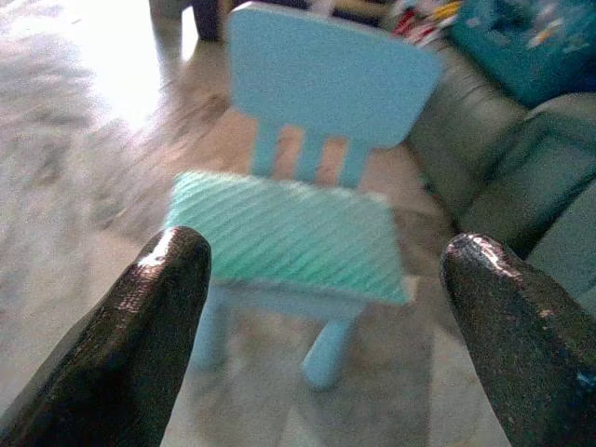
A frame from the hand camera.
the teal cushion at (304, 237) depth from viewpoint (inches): 26
